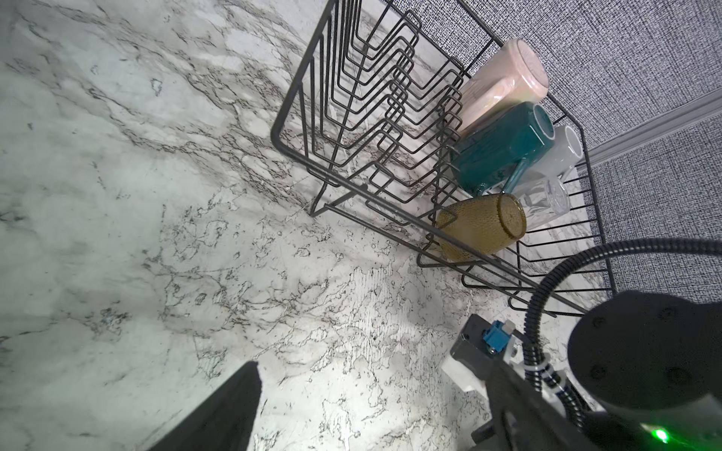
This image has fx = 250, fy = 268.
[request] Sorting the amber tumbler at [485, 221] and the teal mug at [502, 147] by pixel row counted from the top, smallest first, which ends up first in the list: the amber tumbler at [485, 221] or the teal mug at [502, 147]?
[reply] the teal mug
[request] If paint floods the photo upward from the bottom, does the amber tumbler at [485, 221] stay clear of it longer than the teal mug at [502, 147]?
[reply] no
